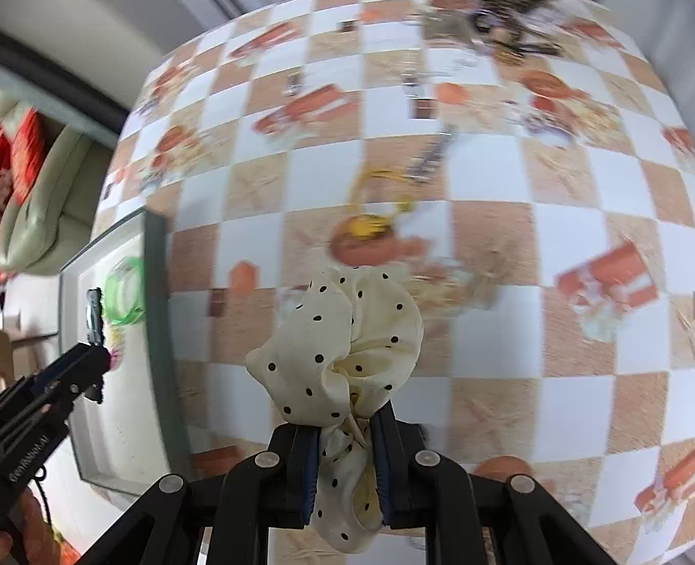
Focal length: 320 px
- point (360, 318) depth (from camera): 10.6 cm
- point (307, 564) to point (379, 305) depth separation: 7.7 cm
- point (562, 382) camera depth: 17.8 cm
